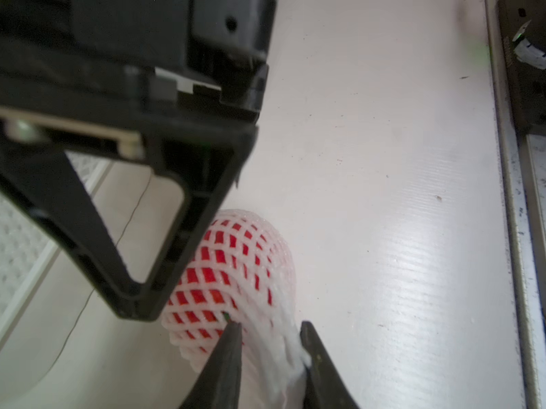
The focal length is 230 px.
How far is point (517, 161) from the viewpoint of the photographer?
20.3cm

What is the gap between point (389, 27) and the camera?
0.288 meters

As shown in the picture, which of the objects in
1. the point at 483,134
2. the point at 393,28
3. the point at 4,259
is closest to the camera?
the point at 4,259

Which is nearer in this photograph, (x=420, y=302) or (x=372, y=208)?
(x=420, y=302)

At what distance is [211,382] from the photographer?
0.064 m

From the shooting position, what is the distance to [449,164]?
0.210 metres

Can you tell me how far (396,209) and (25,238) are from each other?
27.7cm

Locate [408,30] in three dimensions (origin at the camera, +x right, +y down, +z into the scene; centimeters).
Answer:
(16.7, -20.1, 28.3)

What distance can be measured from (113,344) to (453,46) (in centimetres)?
44.4

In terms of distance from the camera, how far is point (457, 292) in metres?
0.172

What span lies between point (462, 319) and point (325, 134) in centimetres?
18.1

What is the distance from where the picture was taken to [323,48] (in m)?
0.288

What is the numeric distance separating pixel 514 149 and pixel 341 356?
0.228 meters

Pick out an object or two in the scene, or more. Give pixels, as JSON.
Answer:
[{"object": "white foam net", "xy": [262, 255]}]

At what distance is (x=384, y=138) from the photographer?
0.748 feet

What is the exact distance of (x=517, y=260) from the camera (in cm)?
17.4

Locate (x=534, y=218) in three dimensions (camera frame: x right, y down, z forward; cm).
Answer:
(20.6, 1.0, 18.3)

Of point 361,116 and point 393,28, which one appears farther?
point 393,28
